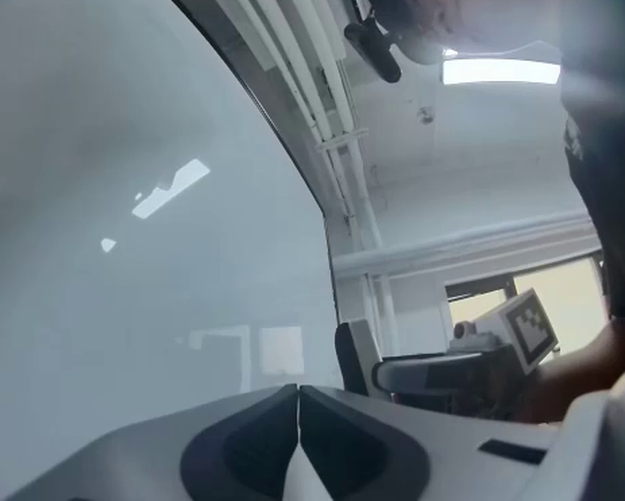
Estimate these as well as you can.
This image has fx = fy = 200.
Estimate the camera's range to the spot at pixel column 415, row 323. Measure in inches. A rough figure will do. 77
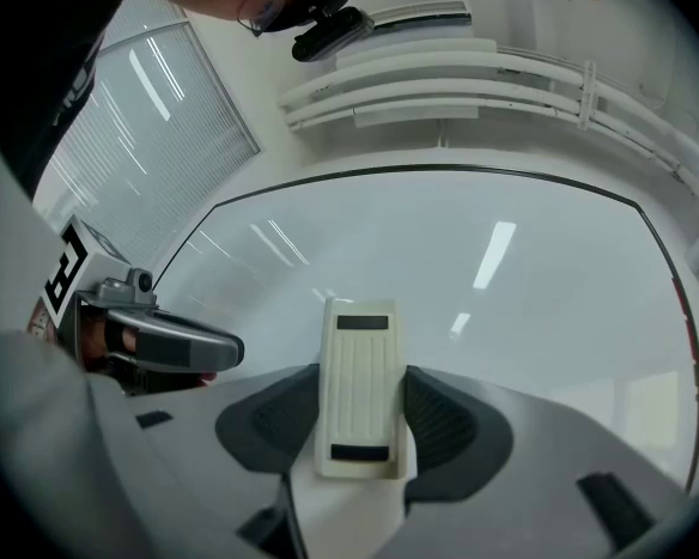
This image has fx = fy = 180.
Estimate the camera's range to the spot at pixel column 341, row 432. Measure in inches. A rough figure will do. 3
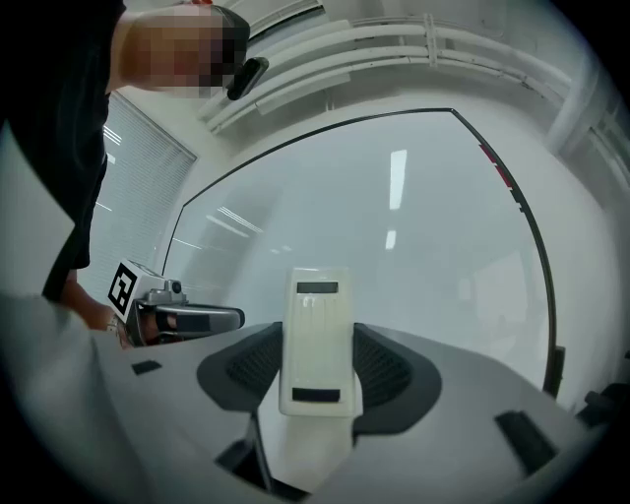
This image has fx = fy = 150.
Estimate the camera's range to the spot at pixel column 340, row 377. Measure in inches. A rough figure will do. 3
